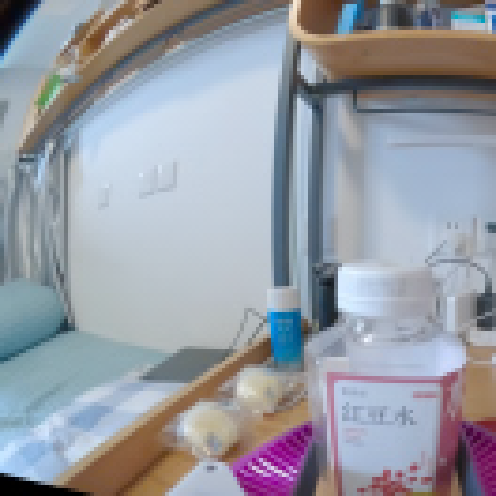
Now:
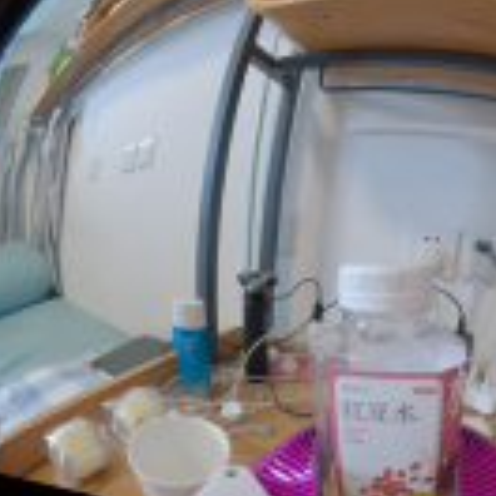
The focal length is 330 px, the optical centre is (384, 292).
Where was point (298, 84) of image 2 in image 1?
[324, 105]
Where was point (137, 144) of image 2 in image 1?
[154, 168]
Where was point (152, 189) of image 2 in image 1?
[179, 209]
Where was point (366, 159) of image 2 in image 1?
[391, 166]
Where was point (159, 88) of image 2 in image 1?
[170, 112]
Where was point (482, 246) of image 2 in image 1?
[493, 226]
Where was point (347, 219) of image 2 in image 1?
[381, 217]
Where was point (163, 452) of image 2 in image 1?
hidden
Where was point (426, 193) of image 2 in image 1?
[443, 190]
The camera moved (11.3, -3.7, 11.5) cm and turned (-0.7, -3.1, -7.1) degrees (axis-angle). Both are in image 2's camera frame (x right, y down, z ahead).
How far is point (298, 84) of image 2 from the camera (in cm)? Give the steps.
Same point in image 1: (324, 105)
Lens distortion: too large to triangulate
Depth ≈ 50.3 cm
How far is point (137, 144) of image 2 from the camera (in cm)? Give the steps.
Same point in image 1: (154, 168)
Lens distortion: too large to triangulate
Depth ≈ 65.6 cm
